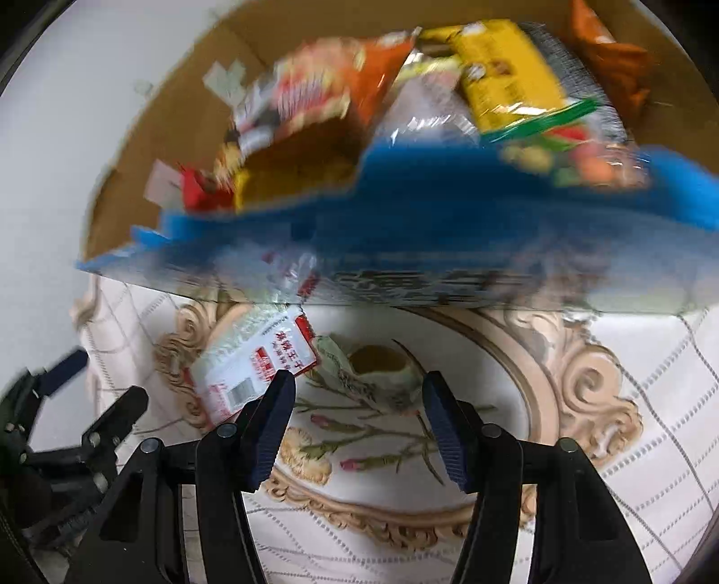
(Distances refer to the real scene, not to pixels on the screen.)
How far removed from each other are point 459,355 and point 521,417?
1.94 inches

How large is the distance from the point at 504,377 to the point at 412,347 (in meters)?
0.051

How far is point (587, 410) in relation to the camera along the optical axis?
0.105 m

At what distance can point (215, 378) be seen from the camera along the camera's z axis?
171mm

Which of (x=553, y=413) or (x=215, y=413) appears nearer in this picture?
(x=553, y=413)

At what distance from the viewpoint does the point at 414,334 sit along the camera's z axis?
0.140 m

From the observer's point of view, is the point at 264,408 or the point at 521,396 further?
the point at 521,396

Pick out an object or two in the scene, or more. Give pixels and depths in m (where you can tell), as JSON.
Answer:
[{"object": "small wrapped snack", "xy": [373, 373], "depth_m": 0.145}, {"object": "flat snack packet", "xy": [252, 364], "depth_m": 0.161}, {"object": "cardboard box", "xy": [135, 148]}]

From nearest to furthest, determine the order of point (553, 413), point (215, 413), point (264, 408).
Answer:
point (264, 408) → point (553, 413) → point (215, 413)

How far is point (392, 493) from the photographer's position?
13.4 cm

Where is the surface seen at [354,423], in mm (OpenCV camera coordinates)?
(-4, 66, 145)

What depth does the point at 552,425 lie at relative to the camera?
112 mm

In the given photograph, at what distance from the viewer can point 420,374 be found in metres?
0.138

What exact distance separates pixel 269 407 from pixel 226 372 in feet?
0.338

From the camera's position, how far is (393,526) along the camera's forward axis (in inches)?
5.17

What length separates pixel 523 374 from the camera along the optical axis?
4.75 inches

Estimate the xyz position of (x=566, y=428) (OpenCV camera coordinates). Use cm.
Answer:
(11.0, 6.7, 10.9)

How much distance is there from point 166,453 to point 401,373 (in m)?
0.114
